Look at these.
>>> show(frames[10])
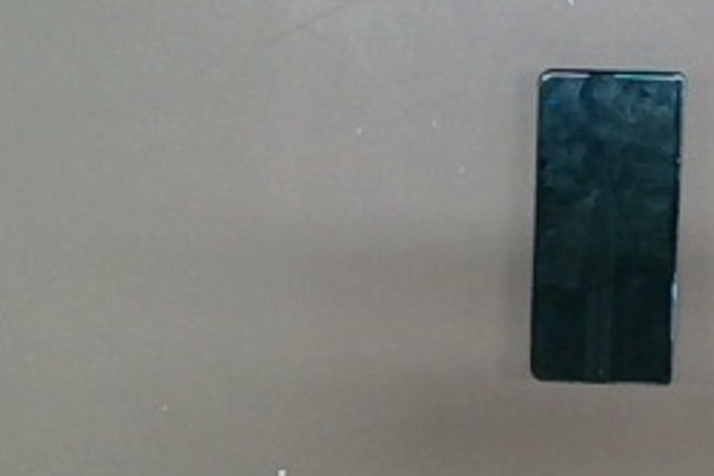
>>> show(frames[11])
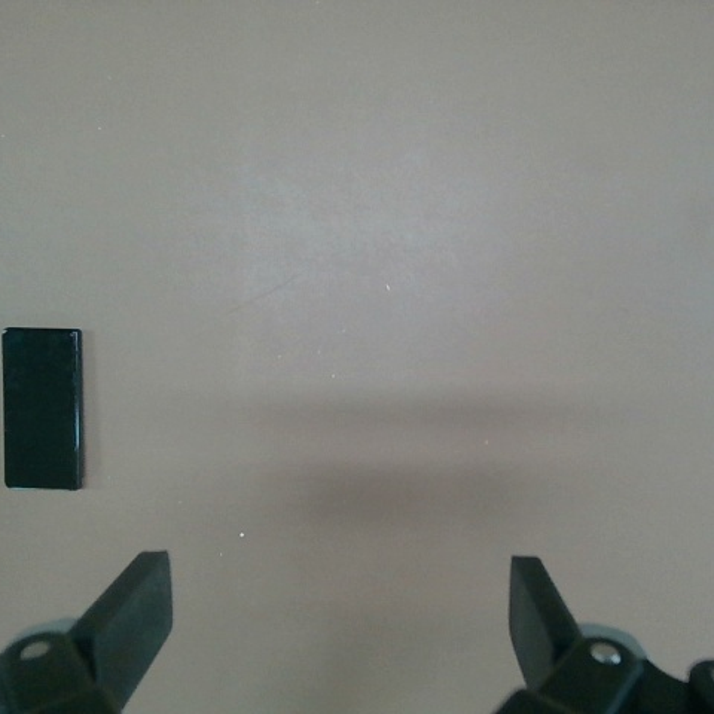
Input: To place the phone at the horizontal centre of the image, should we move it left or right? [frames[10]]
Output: left
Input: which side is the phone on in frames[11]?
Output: left
